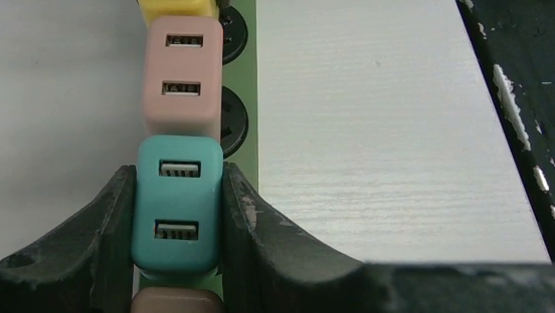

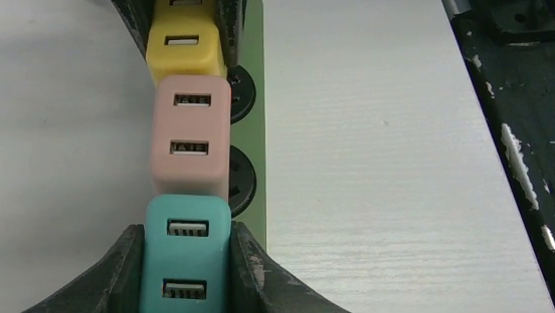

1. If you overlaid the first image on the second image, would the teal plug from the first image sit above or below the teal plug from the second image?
above
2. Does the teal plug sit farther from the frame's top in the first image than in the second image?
no
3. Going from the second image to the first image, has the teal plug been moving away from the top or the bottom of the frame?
the bottom
